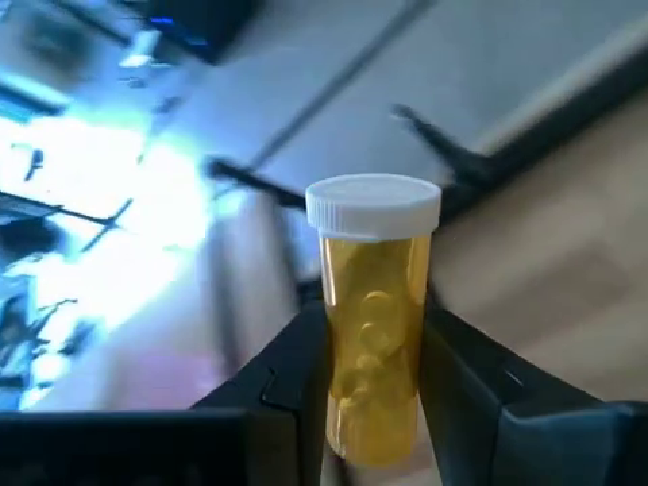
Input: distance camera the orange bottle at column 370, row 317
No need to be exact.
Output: 86 millimeters.
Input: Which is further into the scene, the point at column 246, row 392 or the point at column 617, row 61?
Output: The point at column 617, row 61.
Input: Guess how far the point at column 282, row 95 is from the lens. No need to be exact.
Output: 1788 millimeters.
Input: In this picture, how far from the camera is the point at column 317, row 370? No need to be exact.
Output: 76 millimeters.
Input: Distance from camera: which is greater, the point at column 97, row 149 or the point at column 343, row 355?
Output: The point at column 97, row 149.
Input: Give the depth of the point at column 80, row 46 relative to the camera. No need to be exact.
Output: 3066 millimeters.
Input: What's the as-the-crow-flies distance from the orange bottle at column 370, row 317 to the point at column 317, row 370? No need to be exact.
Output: 16 millimeters.
